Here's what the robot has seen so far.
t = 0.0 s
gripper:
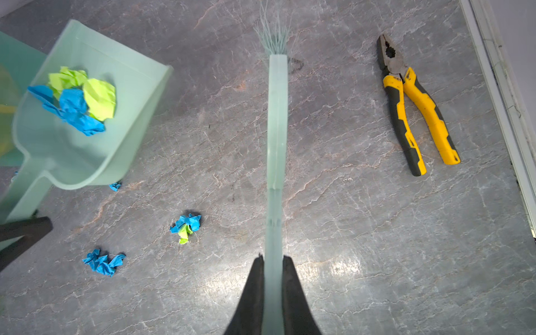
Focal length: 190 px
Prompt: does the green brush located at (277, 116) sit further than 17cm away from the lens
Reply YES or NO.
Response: NO.

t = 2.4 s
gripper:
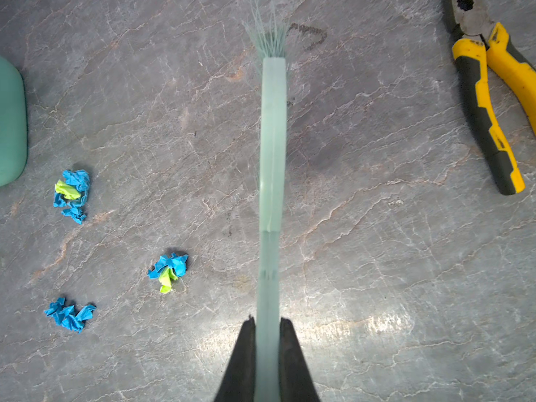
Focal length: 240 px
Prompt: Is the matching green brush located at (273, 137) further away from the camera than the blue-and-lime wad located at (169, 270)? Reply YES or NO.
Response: NO.

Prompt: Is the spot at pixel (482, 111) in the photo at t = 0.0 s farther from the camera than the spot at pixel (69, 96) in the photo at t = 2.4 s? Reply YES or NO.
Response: NO.

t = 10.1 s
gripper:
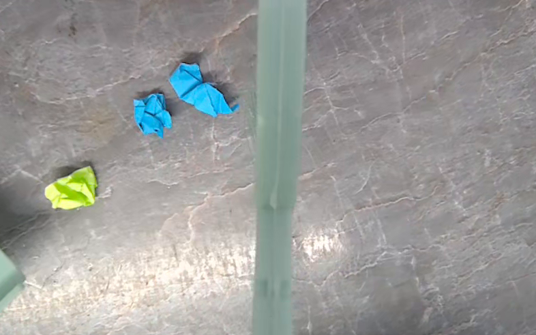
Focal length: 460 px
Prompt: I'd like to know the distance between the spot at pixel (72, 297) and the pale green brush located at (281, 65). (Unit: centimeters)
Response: About 24.7cm.

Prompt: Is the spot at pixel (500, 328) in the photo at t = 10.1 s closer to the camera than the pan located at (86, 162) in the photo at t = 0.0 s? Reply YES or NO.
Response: NO.

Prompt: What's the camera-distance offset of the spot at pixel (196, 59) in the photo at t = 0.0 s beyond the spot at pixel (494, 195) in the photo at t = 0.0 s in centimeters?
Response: About 8.6cm.

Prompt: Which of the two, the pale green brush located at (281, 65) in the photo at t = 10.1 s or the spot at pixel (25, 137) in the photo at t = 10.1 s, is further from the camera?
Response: The spot at pixel (25, 137) in the photo at t = 10.1 s.

